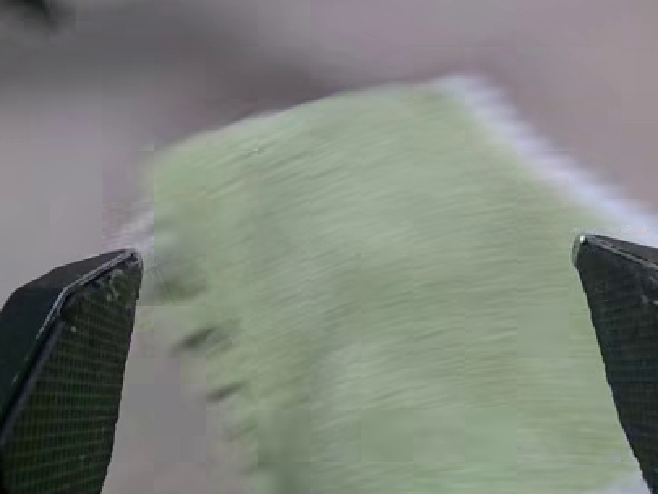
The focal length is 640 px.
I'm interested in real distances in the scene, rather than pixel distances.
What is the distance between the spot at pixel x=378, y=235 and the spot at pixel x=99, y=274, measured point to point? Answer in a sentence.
Measured in 3D, the distance from the spot at pixel x=378, y=235 to the spot at pixel x=99, y=274 is 132 mm.
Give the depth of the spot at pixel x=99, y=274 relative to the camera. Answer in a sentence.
Looking through the camera, the spot at pixel x=99, y=274 is about 87 mm away.
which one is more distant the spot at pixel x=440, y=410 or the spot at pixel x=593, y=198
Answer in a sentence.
Between the spot at pixel x=593, y=198 and the spot at pixel x=440, y=410, the one that lies farther from the camera is the spot at pixel x=593, y=198.
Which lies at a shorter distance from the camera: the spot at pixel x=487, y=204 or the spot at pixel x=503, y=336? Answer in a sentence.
Of the spot at pixel x=487, y=204 and the spot at pixel x=503, y=336, nearest the camera position is the spot at pixel x=503, y=336.
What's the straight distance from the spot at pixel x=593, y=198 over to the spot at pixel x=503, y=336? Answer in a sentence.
As the crow flies, the spot at pixel x=593, y=198 to the spot at pixel x=503, y=336 is 70 mm.
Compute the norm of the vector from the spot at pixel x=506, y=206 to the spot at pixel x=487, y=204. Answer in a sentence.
From the spot at pixel x=506, y=206 to the spot at pixel x=487, y=204 it is 7 mm.
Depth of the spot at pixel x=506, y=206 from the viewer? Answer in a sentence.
As far as I can tell, the spot at pixel x=506, y=206 is 220 mm from the camera.
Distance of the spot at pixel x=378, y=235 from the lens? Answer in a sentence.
The distance from the camera to the spot at pixel x=378, y=235 is 210 mm.
